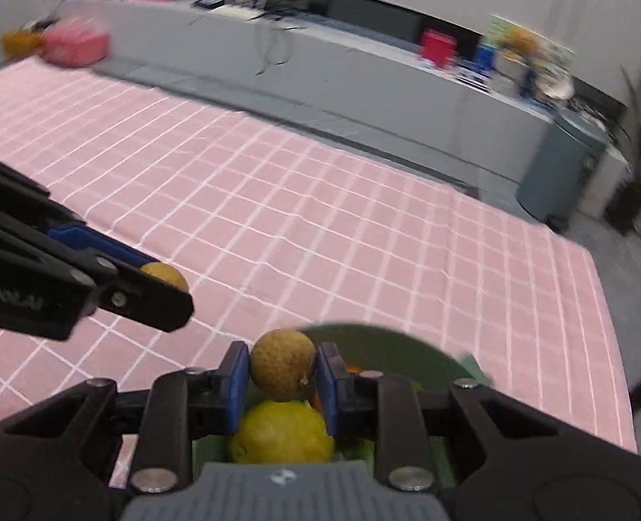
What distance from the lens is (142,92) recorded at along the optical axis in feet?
2.090

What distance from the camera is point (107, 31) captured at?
1784 mm

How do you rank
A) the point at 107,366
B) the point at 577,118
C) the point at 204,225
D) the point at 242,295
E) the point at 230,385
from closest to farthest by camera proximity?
the point at 230,385 < the point at 107,366 < the point at 242,295 < the point at 204,225 < the point at 577,118

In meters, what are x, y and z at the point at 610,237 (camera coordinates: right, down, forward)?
(1.279, -0.091, 1.609)

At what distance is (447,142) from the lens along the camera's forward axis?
5.570ft

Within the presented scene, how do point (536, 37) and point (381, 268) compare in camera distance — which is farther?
point (536, 37)

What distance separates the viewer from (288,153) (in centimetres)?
57.6

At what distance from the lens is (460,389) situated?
0.096 meters

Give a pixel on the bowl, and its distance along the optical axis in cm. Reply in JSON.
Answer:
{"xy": [407, 350], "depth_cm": 30.2}

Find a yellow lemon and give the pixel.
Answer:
(282, 434)

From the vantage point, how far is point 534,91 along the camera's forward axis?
1.612 metres

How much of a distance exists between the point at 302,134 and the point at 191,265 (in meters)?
1.311

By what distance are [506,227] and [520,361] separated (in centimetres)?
23.8

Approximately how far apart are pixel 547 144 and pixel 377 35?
882 mm

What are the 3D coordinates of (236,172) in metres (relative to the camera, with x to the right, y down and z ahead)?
(-0.100, -0.105, 0.511)

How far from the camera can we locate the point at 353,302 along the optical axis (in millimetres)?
392

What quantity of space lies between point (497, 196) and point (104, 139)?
1462mm

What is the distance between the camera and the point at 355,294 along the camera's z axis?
1.313ft

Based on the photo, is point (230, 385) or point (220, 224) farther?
point (220, 224)
